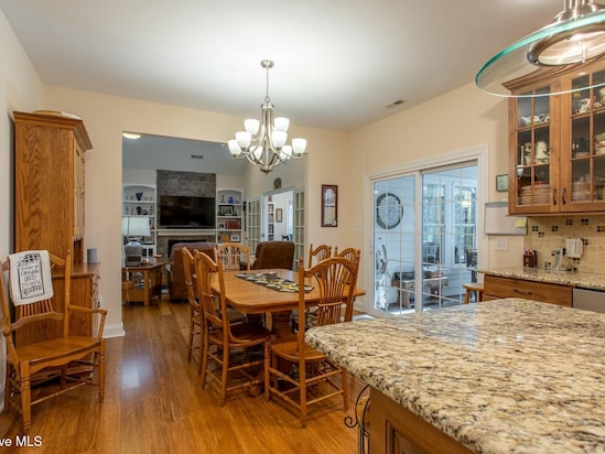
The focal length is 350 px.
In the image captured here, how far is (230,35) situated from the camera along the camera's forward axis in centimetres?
257

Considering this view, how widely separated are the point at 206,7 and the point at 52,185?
5.80 feet

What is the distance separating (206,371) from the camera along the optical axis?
2598mm

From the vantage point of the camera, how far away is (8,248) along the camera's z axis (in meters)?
2.50

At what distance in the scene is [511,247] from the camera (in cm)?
315

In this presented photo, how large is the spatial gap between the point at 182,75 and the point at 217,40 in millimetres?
781

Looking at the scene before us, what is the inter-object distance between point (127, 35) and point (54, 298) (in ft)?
6.67

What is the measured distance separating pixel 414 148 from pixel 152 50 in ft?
9.57

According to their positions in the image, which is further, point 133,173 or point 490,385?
point 133,173

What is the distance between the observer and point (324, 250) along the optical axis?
12.4 feet

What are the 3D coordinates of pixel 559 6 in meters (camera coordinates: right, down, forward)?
(1.64, -1.41, 2.26)

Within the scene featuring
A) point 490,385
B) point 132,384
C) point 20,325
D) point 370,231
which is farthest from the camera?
point 370,231

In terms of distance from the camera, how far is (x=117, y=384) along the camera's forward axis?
8.65 ft

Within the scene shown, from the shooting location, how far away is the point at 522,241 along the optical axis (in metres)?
3.06

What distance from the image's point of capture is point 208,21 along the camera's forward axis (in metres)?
2.39

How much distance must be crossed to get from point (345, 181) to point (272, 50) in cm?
269

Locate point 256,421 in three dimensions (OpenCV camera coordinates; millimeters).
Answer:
(-292, 1217, 2165)

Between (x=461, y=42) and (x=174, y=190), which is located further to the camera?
(x=174, y=190)

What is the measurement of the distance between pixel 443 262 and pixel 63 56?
4.15m

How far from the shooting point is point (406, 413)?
30.5 inches

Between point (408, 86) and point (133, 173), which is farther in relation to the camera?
point (133, 173)

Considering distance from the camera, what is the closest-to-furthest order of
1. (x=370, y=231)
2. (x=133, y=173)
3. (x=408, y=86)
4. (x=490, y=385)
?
(x=490, y=385) < (x=408, y=86) < (x=370, y=231) < (x=133, y=173)

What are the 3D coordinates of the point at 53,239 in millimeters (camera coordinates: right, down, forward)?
(-1934, 99, 2648)
